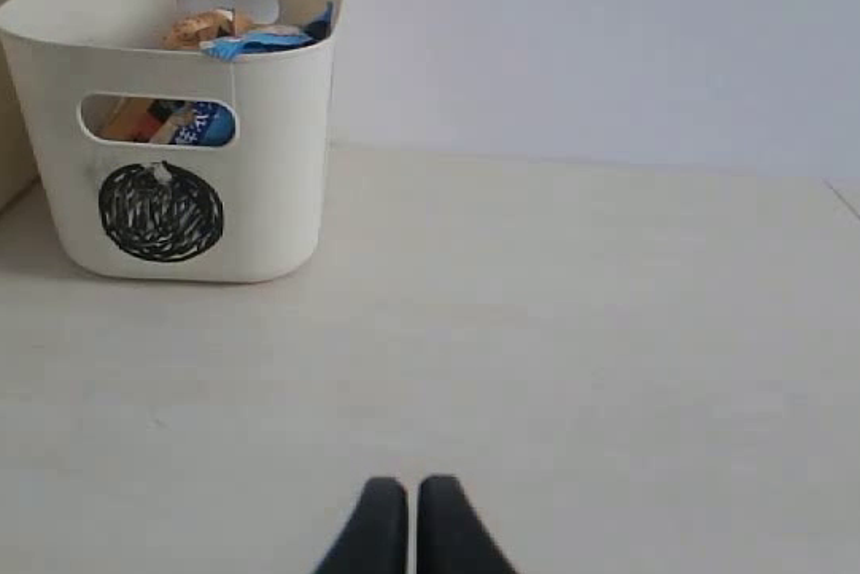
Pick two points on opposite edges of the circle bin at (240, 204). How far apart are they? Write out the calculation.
True size: about 15.6 cm
Edge pixels: (27, 127), (326, 127)
Size in pixels = 326 - 27 = 299 px
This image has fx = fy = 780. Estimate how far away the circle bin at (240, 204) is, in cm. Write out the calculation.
Distance from the camera = focal length * true size / size in pixels = 780 * 15.6 / 299 = 40.7 cm
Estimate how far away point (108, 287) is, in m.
0.47
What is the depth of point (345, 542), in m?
0.09
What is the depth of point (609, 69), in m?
0.62
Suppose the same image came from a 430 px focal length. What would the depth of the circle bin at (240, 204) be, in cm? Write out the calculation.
Distance from the camera = focal length * true size / size in pixels = 430 * 15.6 / 299 = 22.4 cm
